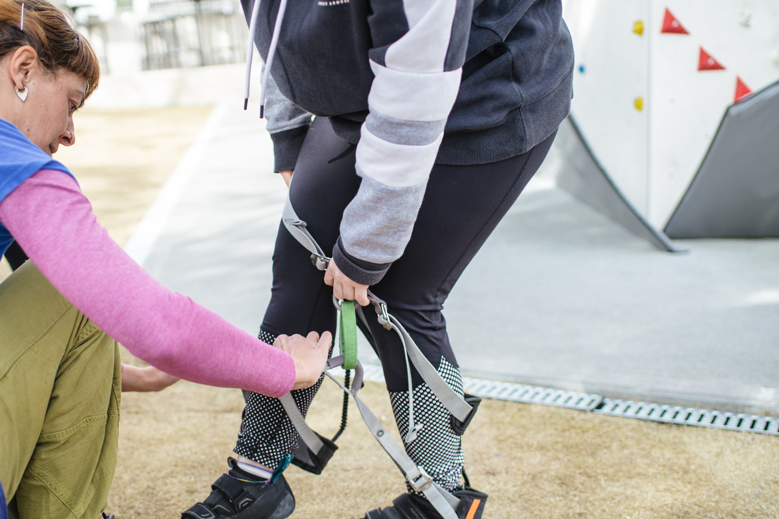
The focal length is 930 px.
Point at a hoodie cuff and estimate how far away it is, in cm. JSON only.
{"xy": [358, 266], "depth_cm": 133.4}
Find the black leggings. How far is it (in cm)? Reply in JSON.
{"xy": [400, 286], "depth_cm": 142.5}
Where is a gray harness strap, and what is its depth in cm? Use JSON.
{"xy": [371, 420], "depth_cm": 148.3}
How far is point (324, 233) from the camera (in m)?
1.444
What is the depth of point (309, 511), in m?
1.658
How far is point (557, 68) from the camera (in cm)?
133.8
